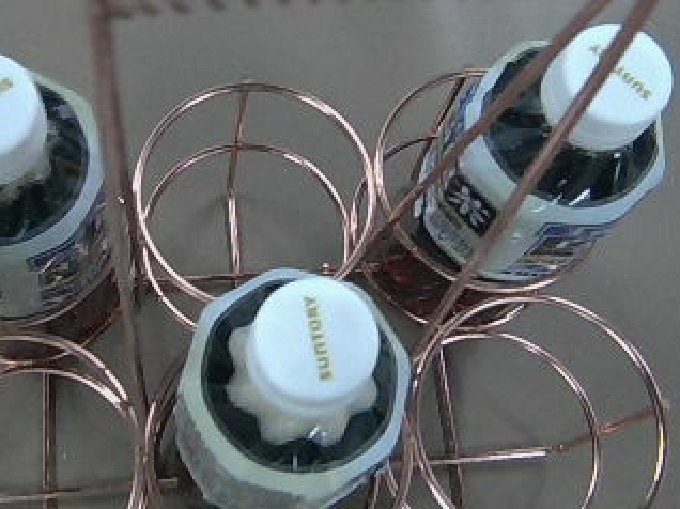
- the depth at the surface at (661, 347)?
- About 0.496 m.
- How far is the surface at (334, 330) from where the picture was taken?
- About 0.268 m.
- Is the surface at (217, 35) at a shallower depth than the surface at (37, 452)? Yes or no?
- No.
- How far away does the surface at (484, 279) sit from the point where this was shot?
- About 0.376 m.
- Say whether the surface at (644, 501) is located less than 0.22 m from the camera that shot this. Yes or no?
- No.
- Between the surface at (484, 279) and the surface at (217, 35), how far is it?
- About 0.209 m.
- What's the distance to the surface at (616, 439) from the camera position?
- About 0.478 m.
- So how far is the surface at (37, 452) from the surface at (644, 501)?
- About 0.265 m.
